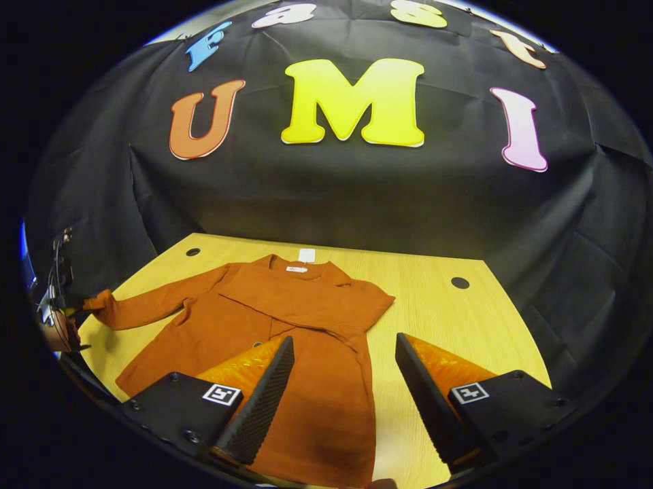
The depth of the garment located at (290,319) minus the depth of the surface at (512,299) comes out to -8 inches.
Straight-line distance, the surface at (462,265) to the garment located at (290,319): 21 inches.
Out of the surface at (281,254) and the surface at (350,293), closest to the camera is the surface at (350,293).
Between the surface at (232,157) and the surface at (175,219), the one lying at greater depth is the surface at (175,219).
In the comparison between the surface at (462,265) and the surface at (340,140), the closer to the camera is the surface at (340,140).
